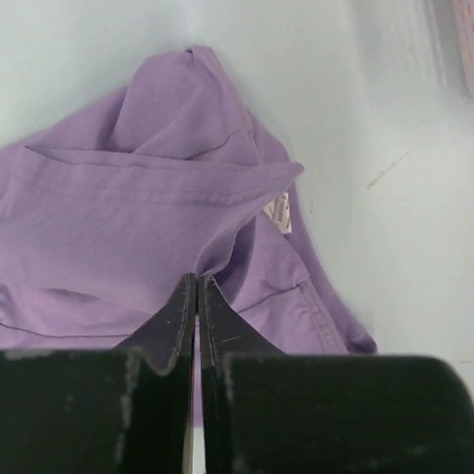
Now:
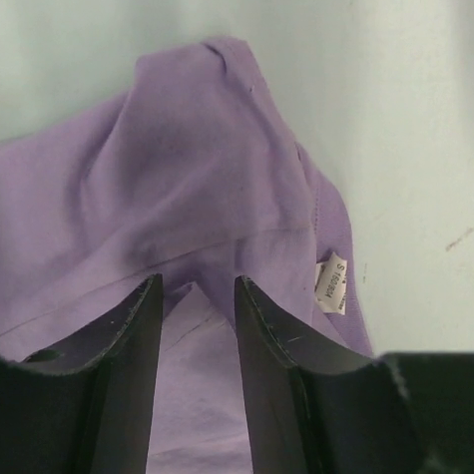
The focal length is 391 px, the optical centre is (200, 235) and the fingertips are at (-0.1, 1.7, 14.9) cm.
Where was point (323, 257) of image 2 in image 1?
[271, 189]
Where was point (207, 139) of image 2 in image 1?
[184, 103]
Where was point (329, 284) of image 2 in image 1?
[280, 211]
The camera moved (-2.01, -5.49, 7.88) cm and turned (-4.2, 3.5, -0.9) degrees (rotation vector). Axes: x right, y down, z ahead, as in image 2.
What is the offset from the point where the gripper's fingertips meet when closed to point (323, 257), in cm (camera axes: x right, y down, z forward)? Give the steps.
Match in image 1: (271, 189)
Lens distortion: small
With the camera's turn undone = (271, 189) rotated by (4.2, -3.5, 0.9) degrees = (248, 161)
Shift in y = 161 - 257 = -96 px
Pixels from centre = 161 - 235 = -74 px
Depth = (focal length · move down - pixels from centre · move ahead) / shift = (391 · (-5.49) - (-74) · 7.88) / (-96) = (-2146.59 - (-583.12)) / (-96) = -1563.47 / (-96) = 16.3 cm
Right of the camera = (x - centre x) · depth / focal length = (323 - 200) · 16.3 / 391 = 5.1 cm
Down from the camera = (y - centre y) · depth / focal length = (257 - 235) · 16.3 / 391 = 0.9 cm
From the fingertips = (right, down, depth) - fingertips = (5.1, 0.9, 16.3) - (-0.1, 1.7, 14.9) = (5.2, -0.8, 1.4) cm
Between the fingers? no
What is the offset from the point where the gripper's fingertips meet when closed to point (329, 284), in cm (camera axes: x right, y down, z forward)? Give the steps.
Match in image 1: (280, 211)
Lens distortion: small
With the camera's turn undone = (280, 211) rotated by (4.2, -3.5, 0.9) degrees = (256, 184)
Shift in y = 184 - 284 = -100 px
Pixels from centre = 184 - 235 = -51 px
Depth = (focal length · move down - pixels from centre · move ahead) / shift = (391 · (-5.49) - (-51) · 7.88) / (-100) = (-2146.59 - (-401.88)) / (-100) = -1744.71 / (-100) = 17.4 cm
Right of the camera = (x - centre x) · depth / focal length = (329 - 200) · 17.4 / 391 = 5.7 cm
Down from the camera = (y - centre y) · depth / focal length = (284 - 235) · 17.4 / 391 = 2.2 cm
From the fingertips = (right, down, depth) - fingertips = (5.7, 2.2, 17.4) - (-0.1, 1.7, 14.9) = (5.8, 0.5, 2.5) cm
Between the fingers? no
